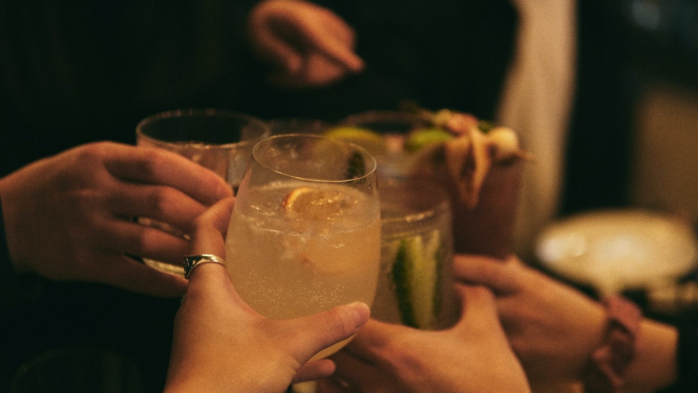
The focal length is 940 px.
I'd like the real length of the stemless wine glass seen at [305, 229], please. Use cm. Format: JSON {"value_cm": 11.6}
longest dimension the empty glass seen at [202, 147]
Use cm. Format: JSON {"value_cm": 10.9}
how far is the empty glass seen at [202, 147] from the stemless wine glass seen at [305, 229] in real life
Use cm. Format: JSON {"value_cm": 10.5}
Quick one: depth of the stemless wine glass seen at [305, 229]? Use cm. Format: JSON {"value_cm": 48.9}
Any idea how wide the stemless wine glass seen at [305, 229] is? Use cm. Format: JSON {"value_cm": 7.8}
